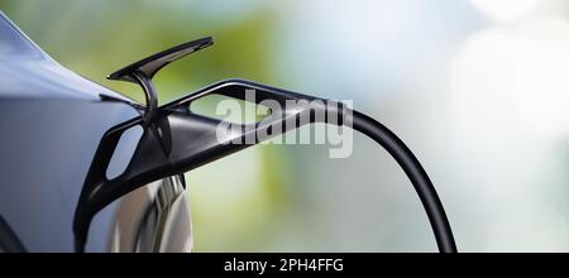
Input: I want to know how far the black cable is from the camera. I need it in feet.
Output: 5.0 feet
